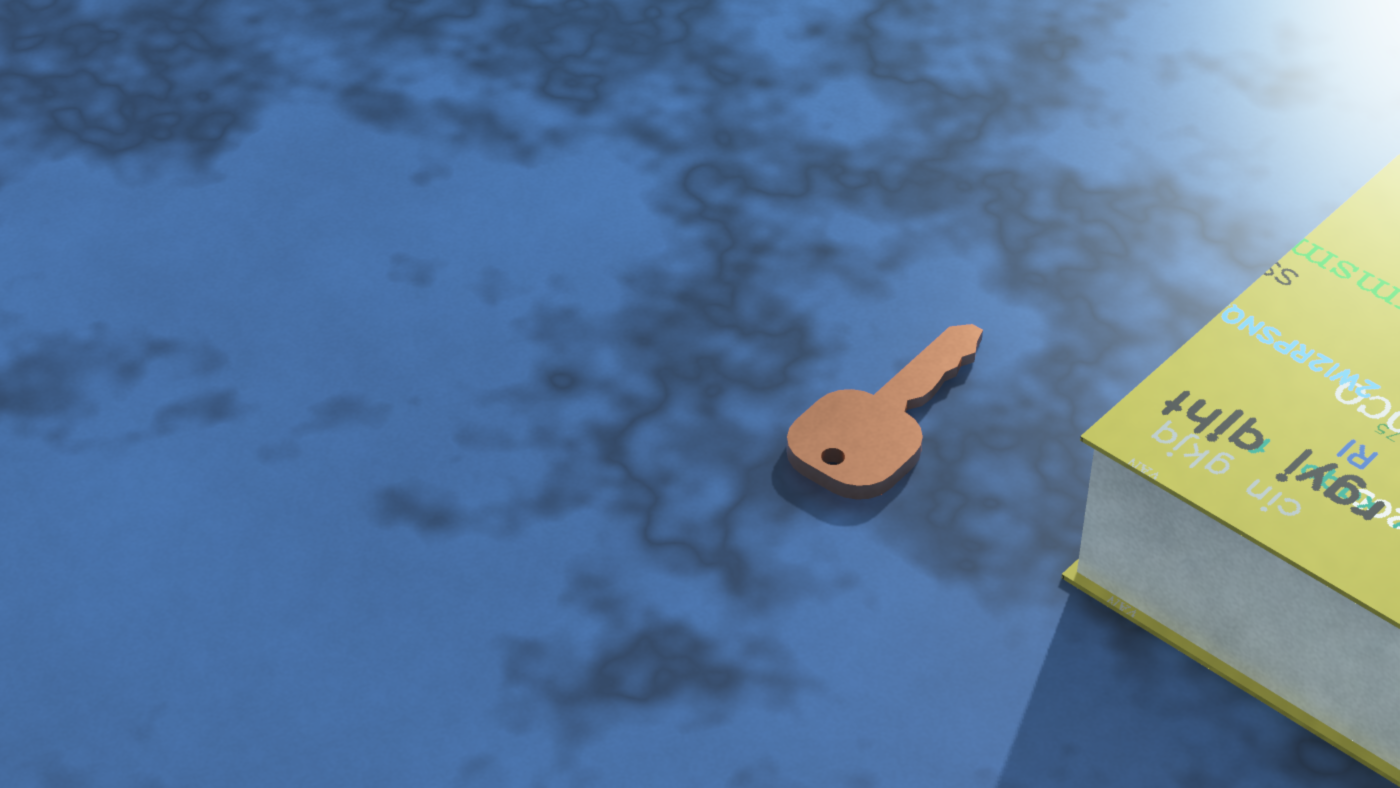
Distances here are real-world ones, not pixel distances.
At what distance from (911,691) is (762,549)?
3.7 cm

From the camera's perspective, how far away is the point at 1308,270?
511 mm

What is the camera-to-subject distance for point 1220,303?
1.815 feet

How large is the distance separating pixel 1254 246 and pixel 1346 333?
66mm

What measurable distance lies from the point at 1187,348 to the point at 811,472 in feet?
0.22

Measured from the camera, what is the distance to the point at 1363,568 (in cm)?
46.5

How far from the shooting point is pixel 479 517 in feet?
1.69

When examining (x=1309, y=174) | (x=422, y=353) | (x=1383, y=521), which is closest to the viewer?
(x=1383, y=521)

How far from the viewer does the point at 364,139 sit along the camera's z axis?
583mm

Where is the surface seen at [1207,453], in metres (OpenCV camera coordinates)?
(0.077, 0.009, 0.481)

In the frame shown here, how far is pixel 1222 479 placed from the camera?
477 mm

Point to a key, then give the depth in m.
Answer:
(876,422), 0.526 m

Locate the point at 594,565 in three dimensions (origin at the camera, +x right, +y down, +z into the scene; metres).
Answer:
(-0.017, 0.028, 0.507)

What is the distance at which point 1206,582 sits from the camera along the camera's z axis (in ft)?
1.59

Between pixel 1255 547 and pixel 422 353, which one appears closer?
pixel 1255 547

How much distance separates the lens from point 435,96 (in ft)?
1.94

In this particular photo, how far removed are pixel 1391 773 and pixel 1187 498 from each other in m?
0.05
